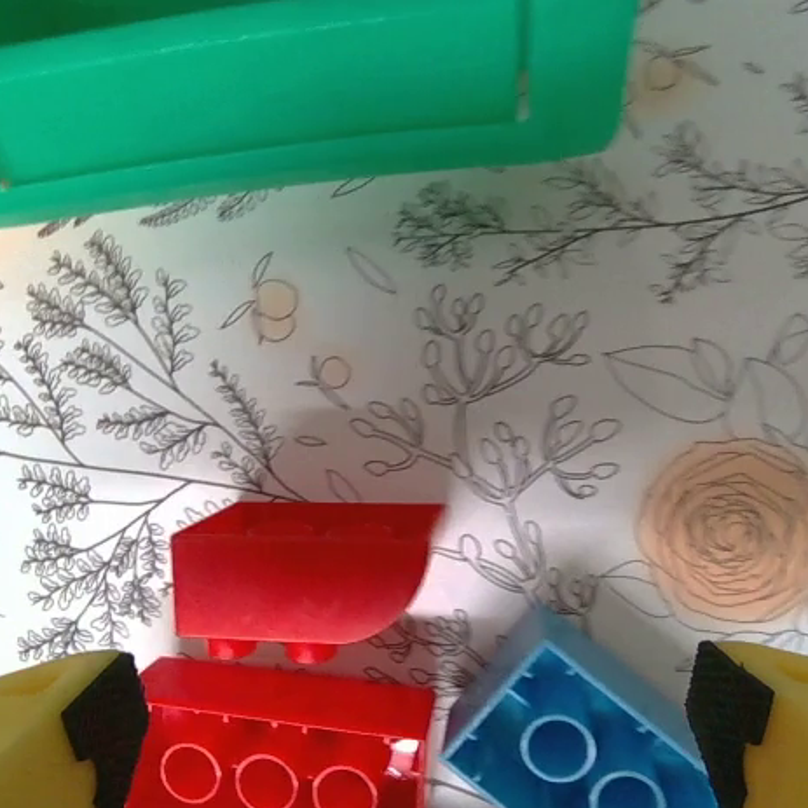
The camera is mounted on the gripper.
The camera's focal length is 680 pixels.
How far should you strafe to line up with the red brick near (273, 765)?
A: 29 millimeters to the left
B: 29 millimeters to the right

A

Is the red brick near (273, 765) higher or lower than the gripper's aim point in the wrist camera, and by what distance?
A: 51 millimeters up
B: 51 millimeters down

B

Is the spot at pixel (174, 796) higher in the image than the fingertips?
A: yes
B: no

B

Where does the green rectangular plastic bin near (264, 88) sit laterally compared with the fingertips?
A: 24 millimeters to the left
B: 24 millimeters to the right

A

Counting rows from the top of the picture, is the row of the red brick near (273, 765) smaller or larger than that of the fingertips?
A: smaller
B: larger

B

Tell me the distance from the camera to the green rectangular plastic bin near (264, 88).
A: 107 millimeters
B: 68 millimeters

A

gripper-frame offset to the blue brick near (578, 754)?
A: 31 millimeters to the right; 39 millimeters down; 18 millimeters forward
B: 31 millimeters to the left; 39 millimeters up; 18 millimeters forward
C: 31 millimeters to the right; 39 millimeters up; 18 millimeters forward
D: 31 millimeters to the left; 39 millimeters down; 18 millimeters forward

A

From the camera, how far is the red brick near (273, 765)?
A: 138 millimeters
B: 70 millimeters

A

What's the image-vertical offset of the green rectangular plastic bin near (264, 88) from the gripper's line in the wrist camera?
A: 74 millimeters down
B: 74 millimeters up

B

